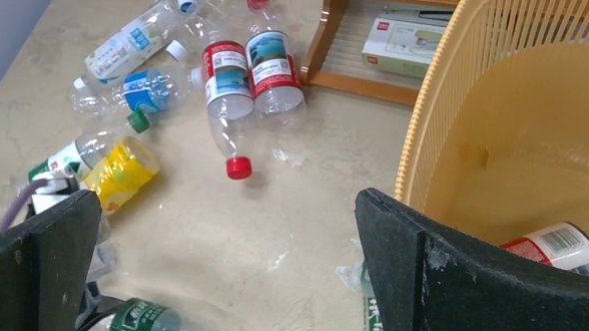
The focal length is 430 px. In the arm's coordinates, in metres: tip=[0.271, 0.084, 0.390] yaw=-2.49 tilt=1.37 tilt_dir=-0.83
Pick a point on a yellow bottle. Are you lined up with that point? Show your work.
Yellow bottle: pixel (124, 171)
Going straight down, the gripper lands at: (364, 308)
Gap right in the image ≈ -0.276 m
Gap up in the image ≈ 0.176 m
Image right, in the arm's axes = (cos(yaw), sin(yaw)) = (cos(-2.49), sin(-2.49)) = (-0.795, -0.606)
Image up, in the arm's axes = (-sin(yaw), cos(yaw)) = (0.606, -0.795)
Move = gap right × image right + gap up × image up = -0.276 × (-0.795, -0.606) + 0.176 × (0.606, -0.795) = (0.326, 0.027) m
New position = tip + move = (0.271, 0.084) + (0.326, 0.027) = (0.597, 0.111) m
Distance to move = √(0.326² + 0.027²) = 0.327 m
Lined up (within 0.02 m)? 0.327 ≥ 0.02, so no
